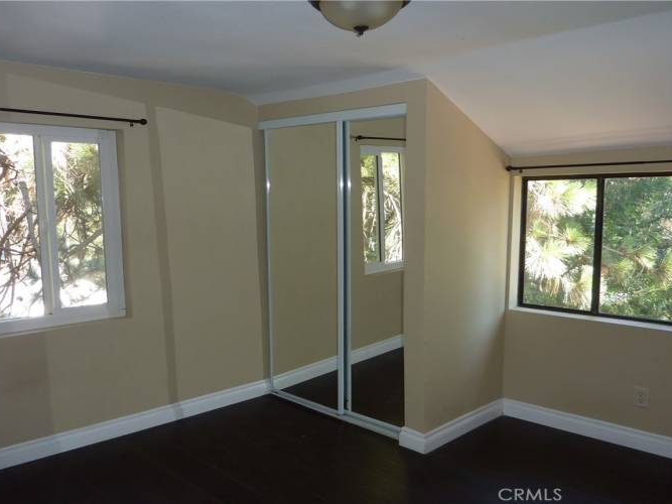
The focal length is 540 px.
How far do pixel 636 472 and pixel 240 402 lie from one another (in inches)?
104

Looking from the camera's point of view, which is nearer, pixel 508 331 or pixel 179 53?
pixel 179 53

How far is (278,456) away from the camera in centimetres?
327

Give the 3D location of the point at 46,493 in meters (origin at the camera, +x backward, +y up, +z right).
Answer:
(-2.80, -1.29, -1.54)

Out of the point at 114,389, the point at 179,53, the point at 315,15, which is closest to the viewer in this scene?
the point at 315,15

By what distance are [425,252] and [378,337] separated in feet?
2.58

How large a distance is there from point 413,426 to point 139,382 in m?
1.83

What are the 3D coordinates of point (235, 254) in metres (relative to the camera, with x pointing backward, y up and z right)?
(-4.06, -0.02, -0.77)

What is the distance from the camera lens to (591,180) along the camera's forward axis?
11.7 ft

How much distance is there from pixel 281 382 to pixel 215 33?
108 inches

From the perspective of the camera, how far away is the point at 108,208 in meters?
3.46

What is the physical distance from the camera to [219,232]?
394cm

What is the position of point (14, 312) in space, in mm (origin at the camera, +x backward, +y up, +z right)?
(-3135, -366, -1928)

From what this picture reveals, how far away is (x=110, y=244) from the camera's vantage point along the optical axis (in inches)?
137

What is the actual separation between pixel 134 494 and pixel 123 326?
3.56ft

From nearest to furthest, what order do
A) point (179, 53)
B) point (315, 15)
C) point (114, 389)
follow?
point (315, 15), point (179, 53), point (114, 389)

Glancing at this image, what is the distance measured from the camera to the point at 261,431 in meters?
3.60

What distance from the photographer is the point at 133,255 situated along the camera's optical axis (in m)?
3.50

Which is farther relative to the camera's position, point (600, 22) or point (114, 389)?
point (114, 389)

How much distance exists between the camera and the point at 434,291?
3303 mm

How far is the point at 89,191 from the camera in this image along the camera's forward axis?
11.1 ft

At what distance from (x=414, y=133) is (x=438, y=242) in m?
0.67

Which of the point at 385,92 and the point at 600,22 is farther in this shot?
the point at 385,92
